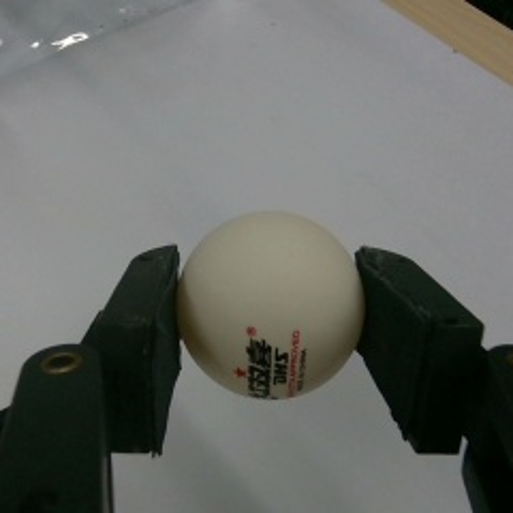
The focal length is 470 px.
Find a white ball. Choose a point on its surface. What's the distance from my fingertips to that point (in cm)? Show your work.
Where the fingertips would meet: at (266, 283), depth: about 11.2 cm
White ball: at (270, 289), depth: about 7.9 cm
Forward = object depth - fingertip depth = 7.9 - 11.2 = -3.3 cm
Right of the fingertips: about -0.2 cm
Down from the fingertips: about -0.1 cm
Distance = sqrt(forward^2 + right^2 + down^2) = sqrt((-3.3)^2 + (-0.2)^2 + (-0.1)^2) = 3.3 cm
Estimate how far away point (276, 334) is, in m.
0.078
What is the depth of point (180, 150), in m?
0.231
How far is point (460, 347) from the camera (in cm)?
7.0
